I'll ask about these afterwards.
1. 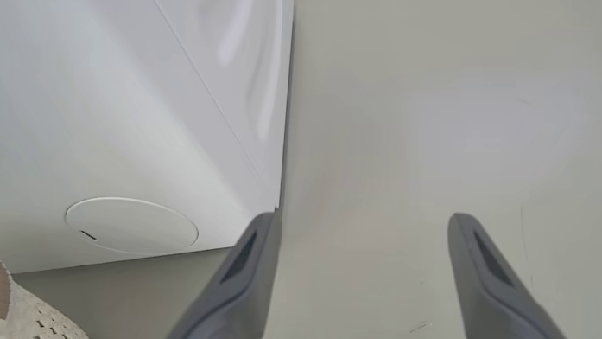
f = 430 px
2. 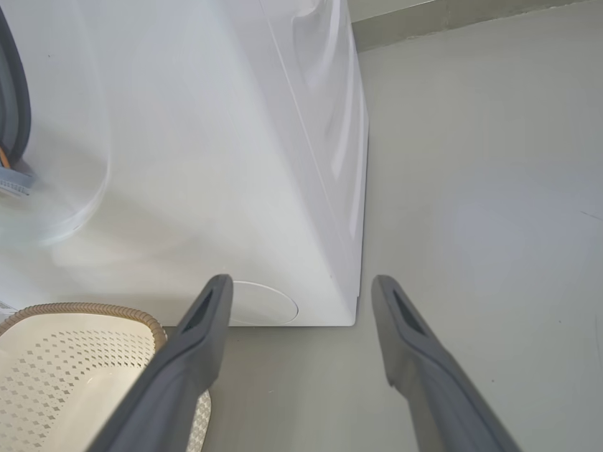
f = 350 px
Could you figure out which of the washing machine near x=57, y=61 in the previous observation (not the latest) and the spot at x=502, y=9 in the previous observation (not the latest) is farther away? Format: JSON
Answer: {"estimate": "spot at x=502, y=9 in the previous observation (not the latest)"}
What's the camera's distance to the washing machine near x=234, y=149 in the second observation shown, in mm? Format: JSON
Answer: {"estimate_mm": 208}
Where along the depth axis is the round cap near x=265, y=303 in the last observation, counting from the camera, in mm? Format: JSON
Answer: {"estimate_mm": 360}
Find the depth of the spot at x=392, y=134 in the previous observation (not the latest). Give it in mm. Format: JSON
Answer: {"estimate_mm": 450}
